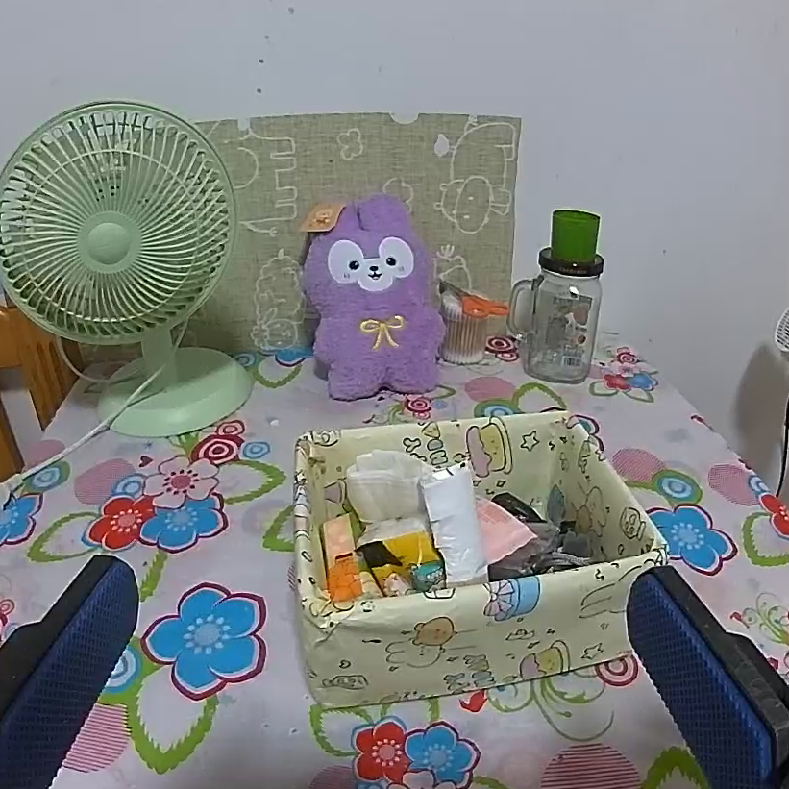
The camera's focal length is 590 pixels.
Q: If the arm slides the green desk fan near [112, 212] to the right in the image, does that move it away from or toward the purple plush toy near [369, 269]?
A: toward
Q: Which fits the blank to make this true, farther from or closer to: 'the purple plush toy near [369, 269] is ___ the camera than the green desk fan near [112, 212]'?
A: farther from
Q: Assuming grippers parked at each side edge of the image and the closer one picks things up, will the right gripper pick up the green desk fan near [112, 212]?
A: no
